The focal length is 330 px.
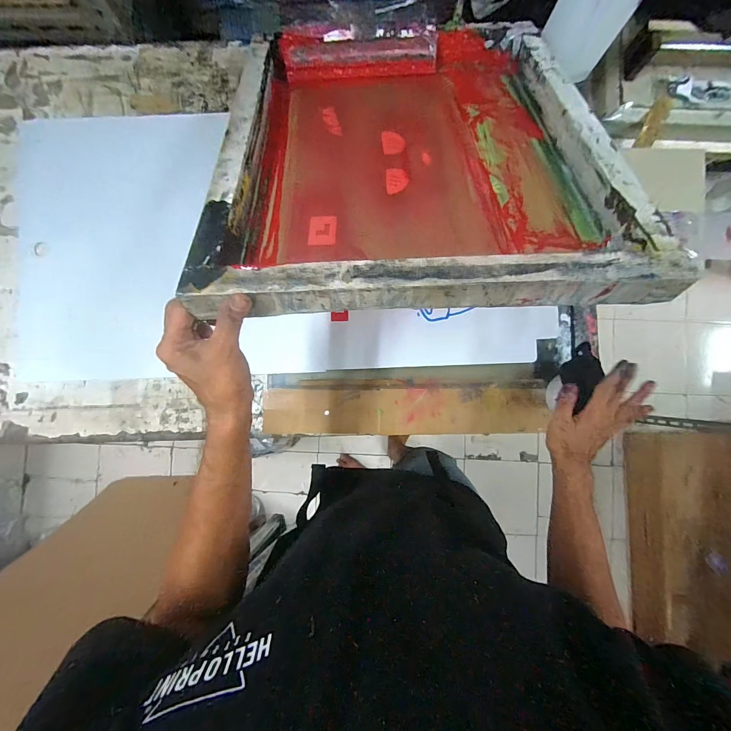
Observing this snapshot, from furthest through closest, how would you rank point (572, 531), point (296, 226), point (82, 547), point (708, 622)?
point (708, 622) → point (82, 547) → point (572, 531) → point (296, 226)

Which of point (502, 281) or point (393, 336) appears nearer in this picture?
point (502, 281)

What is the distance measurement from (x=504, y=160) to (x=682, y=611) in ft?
5.82

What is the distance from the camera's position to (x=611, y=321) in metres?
1.28

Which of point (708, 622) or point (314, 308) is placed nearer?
point (314, 308)

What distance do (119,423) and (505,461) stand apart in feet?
4.18

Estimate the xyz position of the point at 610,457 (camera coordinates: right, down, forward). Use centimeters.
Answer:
(97.3, 36.6, 131.3)

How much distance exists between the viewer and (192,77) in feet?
1.91

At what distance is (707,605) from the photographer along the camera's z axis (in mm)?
1235

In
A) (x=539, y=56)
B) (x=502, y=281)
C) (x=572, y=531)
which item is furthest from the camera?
(x=539, y=56)

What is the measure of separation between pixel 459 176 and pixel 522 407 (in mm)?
376

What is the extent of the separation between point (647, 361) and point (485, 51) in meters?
1.26

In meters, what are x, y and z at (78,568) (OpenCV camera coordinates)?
(-0.908, 0.641, 1.044)

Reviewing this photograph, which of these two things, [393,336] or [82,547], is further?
[82,547]

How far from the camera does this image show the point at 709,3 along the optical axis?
1.634 feet

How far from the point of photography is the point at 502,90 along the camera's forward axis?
508mm

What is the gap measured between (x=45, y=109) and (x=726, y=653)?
2467 millimetres

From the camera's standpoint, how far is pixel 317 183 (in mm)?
418

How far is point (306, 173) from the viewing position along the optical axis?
42.8 cm

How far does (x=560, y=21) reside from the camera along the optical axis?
0.51m

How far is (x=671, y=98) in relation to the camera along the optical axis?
568mm

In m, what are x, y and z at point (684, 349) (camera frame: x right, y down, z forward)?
(1.200, -0.061, 1.243)

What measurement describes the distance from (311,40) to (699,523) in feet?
6.22
